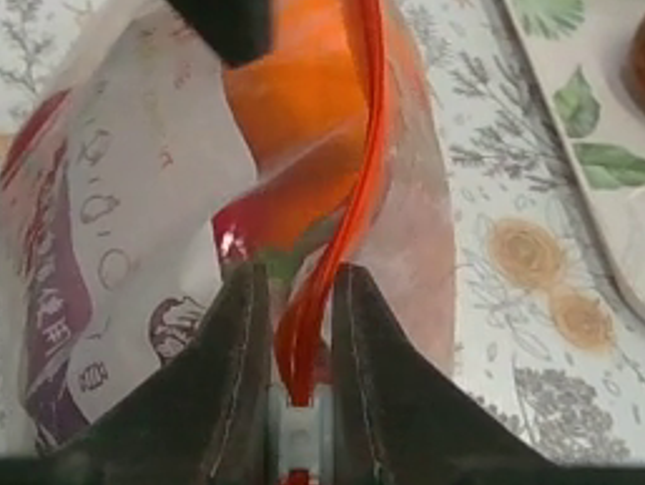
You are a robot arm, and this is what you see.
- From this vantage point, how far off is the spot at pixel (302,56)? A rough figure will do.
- 203 mm
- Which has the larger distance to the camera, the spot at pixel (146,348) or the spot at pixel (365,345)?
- the spot at pixel (146,348)
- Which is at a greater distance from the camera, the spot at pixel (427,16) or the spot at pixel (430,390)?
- the spot at pixel (427,16)
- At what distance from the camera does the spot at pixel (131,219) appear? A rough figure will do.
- 199 mm
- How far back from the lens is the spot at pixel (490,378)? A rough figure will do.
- 433 mm
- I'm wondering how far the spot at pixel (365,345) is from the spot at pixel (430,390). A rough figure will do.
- 14 mm
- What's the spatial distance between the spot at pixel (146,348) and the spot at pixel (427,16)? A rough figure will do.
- 415 mm
